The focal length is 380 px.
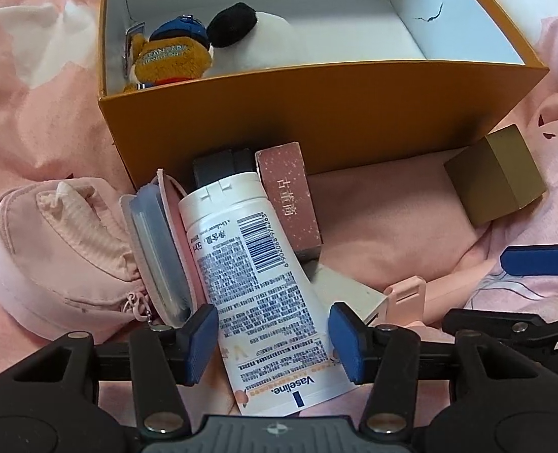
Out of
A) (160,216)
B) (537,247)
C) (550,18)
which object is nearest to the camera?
(160,216)

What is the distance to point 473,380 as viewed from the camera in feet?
0.227

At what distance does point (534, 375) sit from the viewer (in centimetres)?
6.7

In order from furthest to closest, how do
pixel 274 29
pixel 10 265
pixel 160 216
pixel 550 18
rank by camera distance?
pixel 550 18 → pixel 274 29 → pixel 160 216 → pixel 10 265

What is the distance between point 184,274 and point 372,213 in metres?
0.157

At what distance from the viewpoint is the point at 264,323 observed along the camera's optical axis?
164 mm

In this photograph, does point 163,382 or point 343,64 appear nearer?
point 163,382

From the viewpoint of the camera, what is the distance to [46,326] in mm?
127

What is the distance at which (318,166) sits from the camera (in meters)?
0.270

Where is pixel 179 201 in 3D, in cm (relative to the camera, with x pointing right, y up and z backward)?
(-4.8, 1.2, -17.7)

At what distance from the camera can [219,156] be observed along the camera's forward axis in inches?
8.20

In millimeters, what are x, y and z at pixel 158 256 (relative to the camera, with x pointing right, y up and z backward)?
(-54, -14, -165)

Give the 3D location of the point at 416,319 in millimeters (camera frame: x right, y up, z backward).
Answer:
(85, -58, -217)

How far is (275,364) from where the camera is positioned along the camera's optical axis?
162 mm

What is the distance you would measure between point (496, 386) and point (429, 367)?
0.025 meters

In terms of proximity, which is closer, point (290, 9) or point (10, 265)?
point (10, 265)

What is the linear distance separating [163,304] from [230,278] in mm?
33

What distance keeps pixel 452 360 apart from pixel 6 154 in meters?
0.254

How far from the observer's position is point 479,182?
0.260 metres

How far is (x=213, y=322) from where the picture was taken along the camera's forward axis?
0.438ft

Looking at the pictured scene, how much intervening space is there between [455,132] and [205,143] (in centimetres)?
19.6

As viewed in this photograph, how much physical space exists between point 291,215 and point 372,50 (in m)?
0.241

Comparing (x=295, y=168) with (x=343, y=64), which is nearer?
(x=343, y=64)
